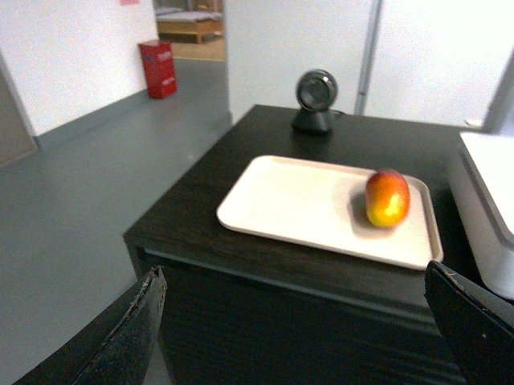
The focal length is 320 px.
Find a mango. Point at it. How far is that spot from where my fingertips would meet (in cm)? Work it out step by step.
Where the fingertips would meet: pixel (292, 271), depth ≈ 10.0 cm
Mango: pixel (387, 199), depth ≈ 43.4 cm
Forward = object depth - fingertip depth = 43.4 - 10.0 = 33.4 cm
Right of the fingertips ≈ 15.6 cm
Down from the fingertips ≈ -2.2 cm
Total distance = sqrt(forward^2 + right^2 + down^2) = sqrt(33.4^2 + 15.6^2 + (-2.2)^2) = 36.9 cm
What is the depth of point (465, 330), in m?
0.08
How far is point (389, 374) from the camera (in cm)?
40.8
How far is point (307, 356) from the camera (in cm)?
43.3
